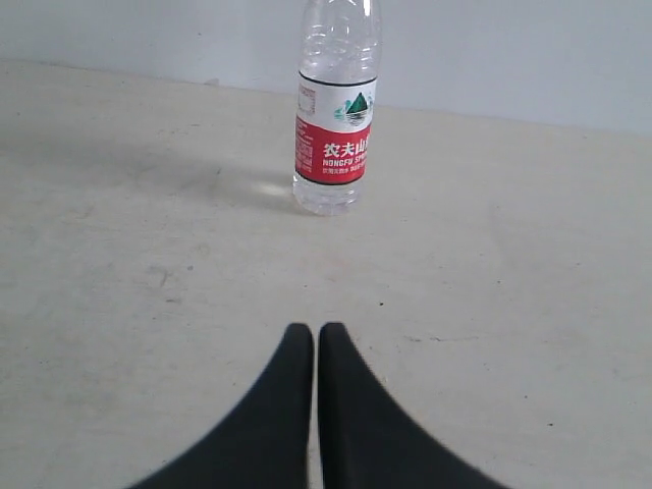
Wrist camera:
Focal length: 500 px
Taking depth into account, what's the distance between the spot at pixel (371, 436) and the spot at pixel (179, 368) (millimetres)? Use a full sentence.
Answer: The straight-line distance between the spot at pixel (371, 436) and the spot at pixel (179, 368) is 269 mm.
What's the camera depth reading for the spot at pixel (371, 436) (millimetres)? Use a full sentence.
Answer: The spot at pixel (371, 436) has a depth from the camera of 72 mm.
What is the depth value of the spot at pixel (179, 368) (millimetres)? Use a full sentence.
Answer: The depth of the spot at pixel (179, 368) is 315 mm.
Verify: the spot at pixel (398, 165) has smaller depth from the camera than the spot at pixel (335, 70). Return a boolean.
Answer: false
